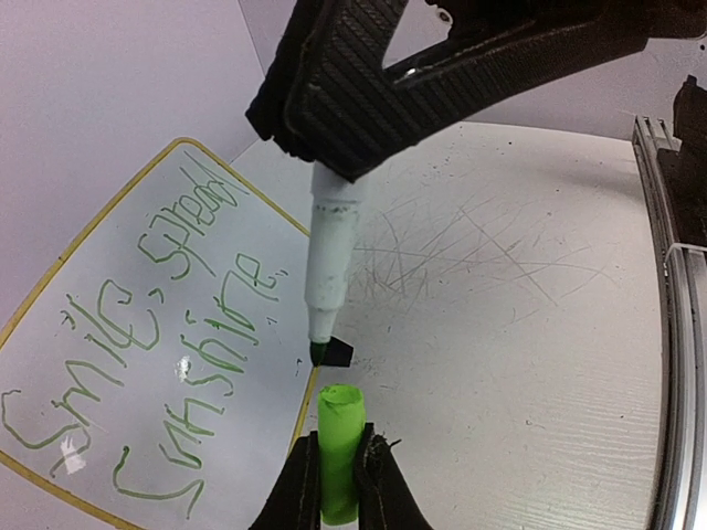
From the viewpoint of this photo, the point at (368,317) is 14 in away.
The actual distance between the point at (61,115) and the point at (368,317) is close to 21 in.
From where the picture was taken, the point at (61,115) is about 17 in away.
The camera is separated from the point at (261,180) by 25 in.
Between the point at (483,226) and the point at (166,183), the one more in the foreground is the point at (166,183).
The range from the camera to the point at (27,183) is 16 in.
distance from the point at (483,226) to the point at (27,183) is roughly 25 in
